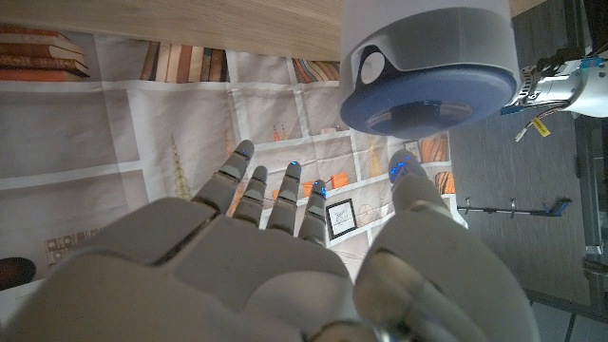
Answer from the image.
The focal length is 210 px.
Question: Give the depth of the lid at (x=427, y=80) relative to the camera. I need it in cm.
Answer: Its depth is about 15.1 cm.

Question: Give the depth of the surface at (x=72, y=27) relative to the camera. I need it in cm.
Answer: Its depth is about 37.6 cm.

Question: Give the depth of the surface at (x=463, y=175) relative to the camera. I need it in cm.
Answer: Its depth is about 174.7 cm.

Question: Give the depth of the surface at (x=485, y=35) relative to the camera. I need it in cm.
Answer: Its depth is about 14.6 cm.

Question: Give the depth of the surface at (x=107, y=184) relative to the camera. I need it in cm.
Answer: Its depth is about 40.6 cm.

Question: Give the depth of the surface at (x=473, y=213) relative to the camera. I need it in cm.
Answer: Its depth is about 172.0 cm.

